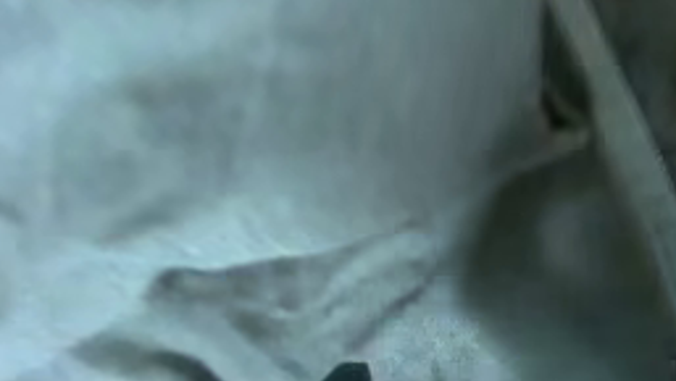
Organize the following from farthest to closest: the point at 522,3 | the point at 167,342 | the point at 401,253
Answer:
1. the point at 167,342
2. the point at 401,253
3. the point at 522,3

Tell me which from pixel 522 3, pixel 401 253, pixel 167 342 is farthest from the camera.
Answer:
pixel 167 342

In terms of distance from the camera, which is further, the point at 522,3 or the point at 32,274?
the point at 32,274

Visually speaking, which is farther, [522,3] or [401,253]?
[401,253]

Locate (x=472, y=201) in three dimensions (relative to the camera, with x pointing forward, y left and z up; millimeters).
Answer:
(156, -25, -2)

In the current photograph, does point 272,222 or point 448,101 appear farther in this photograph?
point 272,222

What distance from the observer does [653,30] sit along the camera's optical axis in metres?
0.13

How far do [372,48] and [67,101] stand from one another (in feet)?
0.24

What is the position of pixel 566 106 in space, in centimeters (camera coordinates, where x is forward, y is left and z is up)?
(14.3, -4.0, 1.4)

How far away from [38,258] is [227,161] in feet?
0.18

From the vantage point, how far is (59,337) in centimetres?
21.2

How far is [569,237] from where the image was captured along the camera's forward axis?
148 mm

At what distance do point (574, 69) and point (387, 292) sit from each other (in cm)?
5.7

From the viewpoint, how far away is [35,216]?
0.20 metres

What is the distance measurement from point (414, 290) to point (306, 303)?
2.4cm

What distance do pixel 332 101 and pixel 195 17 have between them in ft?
0.11

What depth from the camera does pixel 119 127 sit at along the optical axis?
19.0cm

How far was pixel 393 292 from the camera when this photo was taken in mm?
168

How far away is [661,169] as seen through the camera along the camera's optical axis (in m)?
0.14

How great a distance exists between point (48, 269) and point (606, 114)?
0.13m

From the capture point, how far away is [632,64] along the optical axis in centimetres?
13.6

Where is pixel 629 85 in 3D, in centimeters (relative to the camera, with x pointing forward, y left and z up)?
(13.7, -4.9, 1.8)

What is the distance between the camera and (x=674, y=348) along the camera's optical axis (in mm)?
143
